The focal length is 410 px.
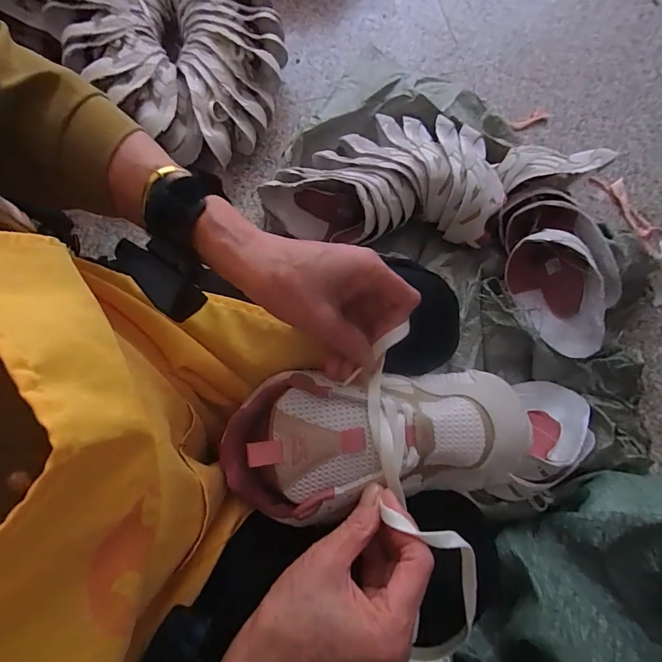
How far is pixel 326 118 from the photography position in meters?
0.711

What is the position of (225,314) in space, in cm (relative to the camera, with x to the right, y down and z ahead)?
(-8.3, -1.3, 32.2)

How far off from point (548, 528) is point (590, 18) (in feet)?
3.148

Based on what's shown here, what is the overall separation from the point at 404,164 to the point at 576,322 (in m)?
0.364

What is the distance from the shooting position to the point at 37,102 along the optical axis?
0.230m

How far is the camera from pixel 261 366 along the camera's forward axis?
1.044 ft

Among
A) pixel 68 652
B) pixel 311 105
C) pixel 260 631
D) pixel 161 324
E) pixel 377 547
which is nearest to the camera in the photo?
pixel 68 652

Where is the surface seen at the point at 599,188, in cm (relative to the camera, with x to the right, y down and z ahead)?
(50.3, -26.7, 76.4)

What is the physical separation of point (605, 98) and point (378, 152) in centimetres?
49.9

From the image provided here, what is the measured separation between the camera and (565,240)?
621 millimetres

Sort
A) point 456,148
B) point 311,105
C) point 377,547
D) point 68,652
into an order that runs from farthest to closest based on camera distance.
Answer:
1. point 311,105
2. point 456,148
3. point 377,547
4. point 68,652

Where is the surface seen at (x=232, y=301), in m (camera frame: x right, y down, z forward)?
(-0.078, -0.024, 0.325)

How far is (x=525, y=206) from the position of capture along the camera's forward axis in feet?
2.184

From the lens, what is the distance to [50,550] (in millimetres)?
166

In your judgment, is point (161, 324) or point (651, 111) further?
point (651, 111)

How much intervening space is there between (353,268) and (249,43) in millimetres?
651

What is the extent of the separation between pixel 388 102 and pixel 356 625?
0.741 metres

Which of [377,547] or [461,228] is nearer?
[377,547]

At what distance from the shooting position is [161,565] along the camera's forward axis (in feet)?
0.818

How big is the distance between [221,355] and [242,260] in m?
0.104

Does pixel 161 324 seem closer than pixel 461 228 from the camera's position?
Yes

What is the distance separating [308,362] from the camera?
31.5cm

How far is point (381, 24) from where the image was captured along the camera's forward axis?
2.710ft
